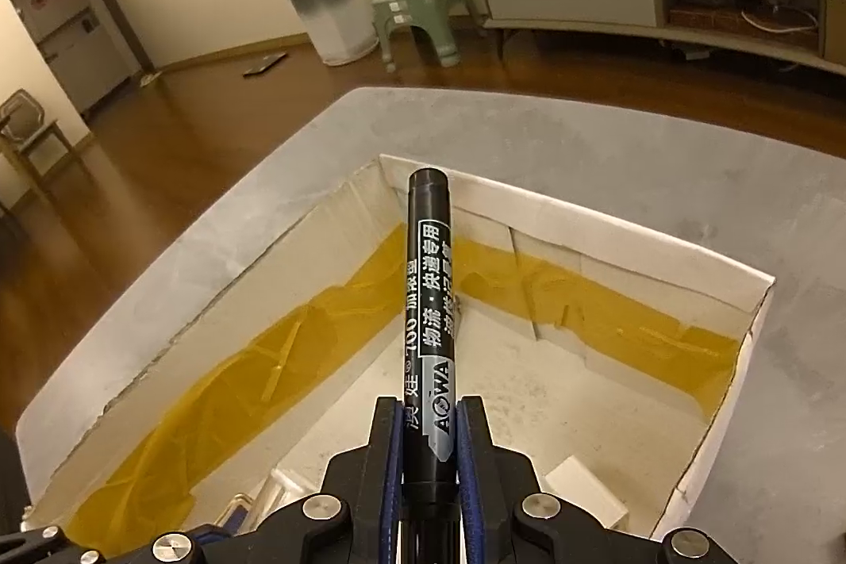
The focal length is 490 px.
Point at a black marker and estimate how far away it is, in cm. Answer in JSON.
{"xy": [431, 499], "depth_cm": 10.6}
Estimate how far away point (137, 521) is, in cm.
23.5
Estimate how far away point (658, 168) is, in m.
0.381
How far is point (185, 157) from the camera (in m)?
2.129
